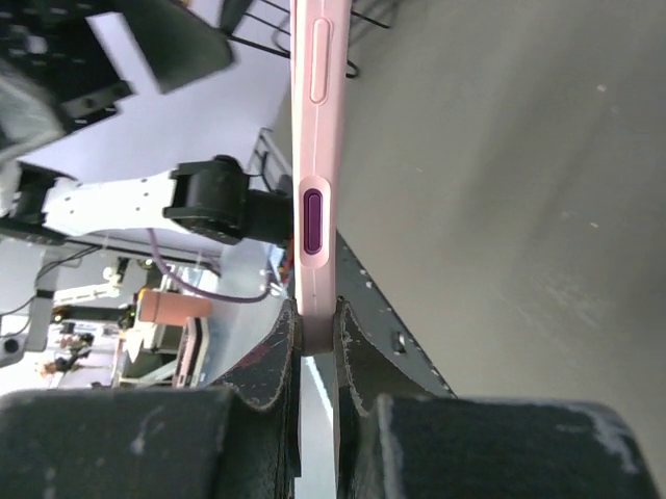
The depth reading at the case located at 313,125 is 9.8 centimetres.
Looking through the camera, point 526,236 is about 23.3 centimetres away.
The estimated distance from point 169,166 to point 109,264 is 67.1 centimetres.
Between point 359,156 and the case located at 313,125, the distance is 33.3 centimetres.
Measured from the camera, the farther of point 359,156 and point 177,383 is point 177,383.
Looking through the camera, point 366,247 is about 38.0 centimetres away.
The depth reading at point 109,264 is 125.6 centimetres.
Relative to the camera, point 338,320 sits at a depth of 11.9 centimetres.
